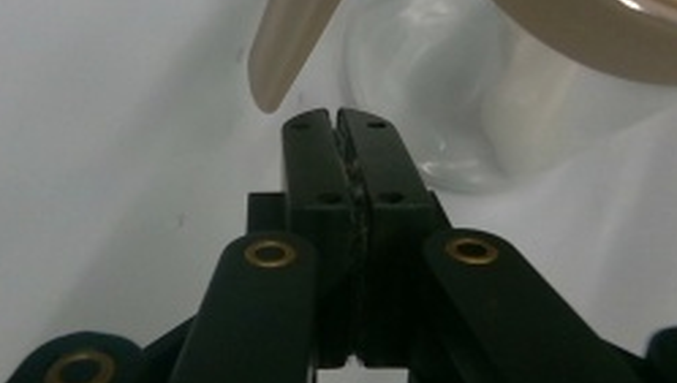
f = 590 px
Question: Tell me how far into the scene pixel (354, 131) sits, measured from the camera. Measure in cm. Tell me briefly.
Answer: Pixel (354, 131) lies at roughly 11.1cm from the camera.

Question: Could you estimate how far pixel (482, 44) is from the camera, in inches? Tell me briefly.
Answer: From the viewpoint of this photo, pixel (482, 44) is 7.8in away.

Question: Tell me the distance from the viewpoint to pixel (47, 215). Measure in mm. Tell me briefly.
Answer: From the viewpoint of this photo, pixel (47, 215) is 148mm away.

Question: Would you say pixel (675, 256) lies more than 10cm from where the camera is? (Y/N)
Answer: Y.

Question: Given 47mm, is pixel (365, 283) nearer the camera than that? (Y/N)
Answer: N.

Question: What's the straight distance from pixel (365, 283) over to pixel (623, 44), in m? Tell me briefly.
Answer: In the real scene, pixel (365, 283) and pixel (623, 44) are separated by 0.061m, point to point.

